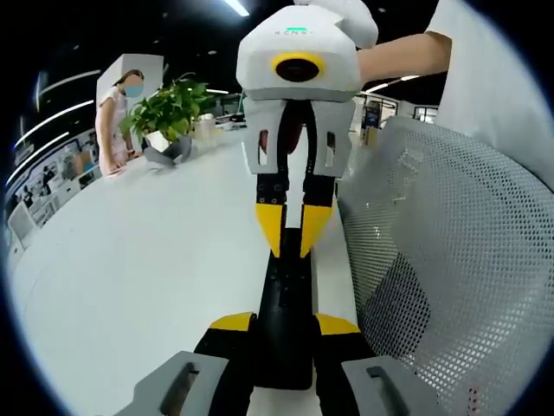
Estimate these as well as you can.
[request] Of the potted plant @ (169, 113) and the slim black remote @ (288, 295), which is a longer way from the camera?
[reply] The potted plant
[request] So which is further, the white table @ (147, 260) or the spot at (248, 100)?
[reply] The white table @ (147, 260)
[request] How far is the potted plant @ (169, 113) away from the slim black remote @ (288, 295)?
[reply] Approx. 63.8 centimetres
[request] What's the length of the vector from the spot at (343, 325) to the white table @ (147, 260)?
[reply] Approx. 20.8 centimetres
[request] The spot at (393, 201) and the spot at (273, 223): which of them is farther from the lens?
[reply] The spot at (393, 201)
